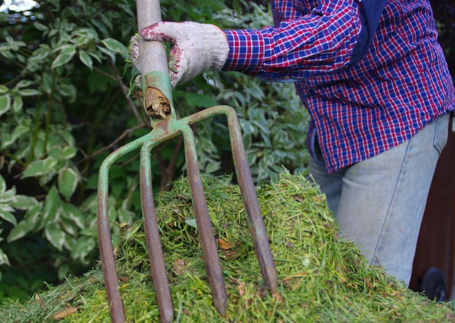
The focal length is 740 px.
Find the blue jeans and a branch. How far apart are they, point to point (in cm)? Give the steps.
Blue jeans: at (386, 197), depth ≈ 129.1 cm
Branch: at (125, 93), depth ≈ 160.2 cm
Offset across the image ≈ 54.0 cm
Depth offset = 160.2 - 129.1 = 31.1 cm
Total distance = √(offset across the image² + depth offset²) = √(54.0² + 31.1²) = 62.3 cm
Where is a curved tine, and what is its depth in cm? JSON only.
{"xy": [204, 225], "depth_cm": 101.8}
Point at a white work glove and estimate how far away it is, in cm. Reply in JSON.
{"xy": [186, 48], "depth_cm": 109.5}
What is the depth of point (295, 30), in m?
1.119
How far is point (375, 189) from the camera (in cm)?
129.7
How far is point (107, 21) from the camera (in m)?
1.588
